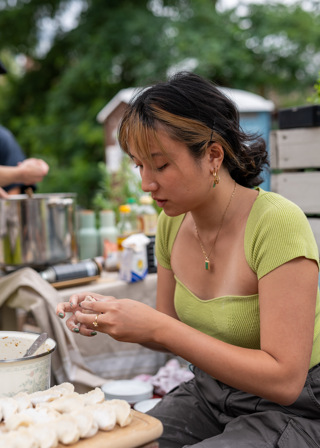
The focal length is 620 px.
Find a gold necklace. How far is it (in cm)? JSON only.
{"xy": [196, 229], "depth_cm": 149.0}
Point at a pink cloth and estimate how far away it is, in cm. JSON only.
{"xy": [167, 377], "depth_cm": 195.7}
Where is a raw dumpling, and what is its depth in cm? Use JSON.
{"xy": [41, 414], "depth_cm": 105.6}
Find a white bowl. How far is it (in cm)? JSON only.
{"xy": [128, 390], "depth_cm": 182.0}
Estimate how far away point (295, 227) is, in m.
1.25
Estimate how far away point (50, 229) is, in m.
1.87
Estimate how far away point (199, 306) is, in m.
1.39
